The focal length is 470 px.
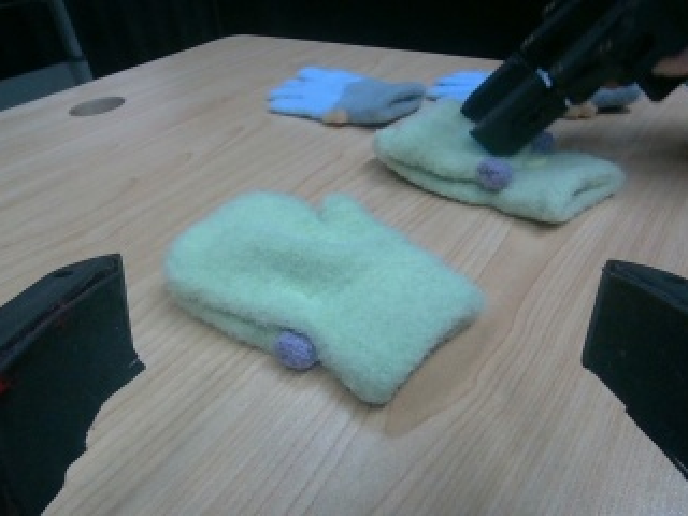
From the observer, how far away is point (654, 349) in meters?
0.08

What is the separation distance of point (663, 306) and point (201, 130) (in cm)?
32.9

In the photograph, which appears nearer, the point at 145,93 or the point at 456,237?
the point at 456,237

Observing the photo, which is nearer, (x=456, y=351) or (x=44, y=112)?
(x=456, y=351)

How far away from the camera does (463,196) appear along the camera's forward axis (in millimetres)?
241

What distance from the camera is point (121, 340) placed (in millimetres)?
87

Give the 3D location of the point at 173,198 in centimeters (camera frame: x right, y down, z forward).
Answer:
(-9.9, -3.4, 26.4)

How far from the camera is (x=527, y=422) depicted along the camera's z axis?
14.4 cm

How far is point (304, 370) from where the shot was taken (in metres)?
0.16

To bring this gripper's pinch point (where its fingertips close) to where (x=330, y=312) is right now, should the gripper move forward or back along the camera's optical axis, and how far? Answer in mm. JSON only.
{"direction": "forward", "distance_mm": 46}

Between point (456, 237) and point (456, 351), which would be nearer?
point (456, 351)

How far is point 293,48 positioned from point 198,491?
1.601 ft

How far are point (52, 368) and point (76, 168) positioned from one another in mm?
288

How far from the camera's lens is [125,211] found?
0.839 ft

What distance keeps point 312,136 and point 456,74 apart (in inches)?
5.52

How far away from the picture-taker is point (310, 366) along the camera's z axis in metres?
0.16

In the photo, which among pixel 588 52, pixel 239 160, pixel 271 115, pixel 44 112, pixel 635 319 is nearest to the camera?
pixel 635 319

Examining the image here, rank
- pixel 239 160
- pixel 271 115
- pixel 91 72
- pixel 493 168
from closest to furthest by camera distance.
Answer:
pixel 493 168
pixel 239 160
pixel 271 115
pixel 91 72

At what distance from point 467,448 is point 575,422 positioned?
34mm

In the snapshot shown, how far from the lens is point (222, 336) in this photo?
177mm

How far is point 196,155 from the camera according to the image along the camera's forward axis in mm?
308

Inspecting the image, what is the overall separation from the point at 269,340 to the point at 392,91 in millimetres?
226

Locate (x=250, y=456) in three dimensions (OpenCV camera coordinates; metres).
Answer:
(-0.028, 0.059, 0.138)

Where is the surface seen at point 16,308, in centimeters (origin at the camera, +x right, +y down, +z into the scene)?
(-5.1, 0.8, 6.9)

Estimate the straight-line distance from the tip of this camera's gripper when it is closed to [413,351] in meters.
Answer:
0.05

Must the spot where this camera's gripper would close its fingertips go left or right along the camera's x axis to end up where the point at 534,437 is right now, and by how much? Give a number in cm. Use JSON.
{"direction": "right", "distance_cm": 5.3}

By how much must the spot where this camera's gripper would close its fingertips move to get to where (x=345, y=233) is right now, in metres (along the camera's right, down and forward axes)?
(-0.002, -0.018, 0.081)
